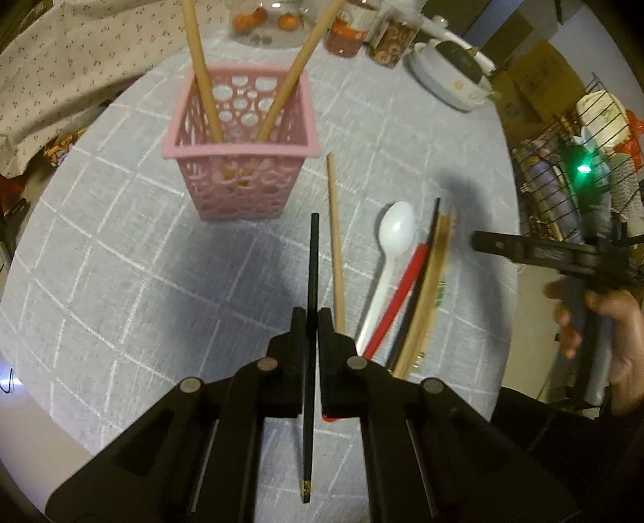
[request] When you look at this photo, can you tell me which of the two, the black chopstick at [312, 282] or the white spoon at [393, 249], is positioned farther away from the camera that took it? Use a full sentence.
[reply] Of the black chopstick at [312, 282] and the white spoon at [393, 249], the more distant from the viewpoint is the white spoon.
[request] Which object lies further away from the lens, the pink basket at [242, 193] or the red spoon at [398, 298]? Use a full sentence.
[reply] Between the red spoon at [398, 298] and the pink basket at [242, 193], the one that lies farther from the camera is the red spoon.
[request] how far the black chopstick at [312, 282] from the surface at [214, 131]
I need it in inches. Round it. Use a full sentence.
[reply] The surface at [214, 131] lies at a distance from the black chopstick at [312, 282] of about 4 inches.
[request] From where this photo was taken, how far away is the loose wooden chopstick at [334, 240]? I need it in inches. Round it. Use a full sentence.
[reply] The distance between the lens and the loose wooden chopstick at [334, 240] is 8 inches.
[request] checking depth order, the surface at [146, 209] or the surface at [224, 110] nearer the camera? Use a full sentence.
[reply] Of the surface at [146, 209] and the surface at [224, 110], the camera is closer to the surface at [224, 110].
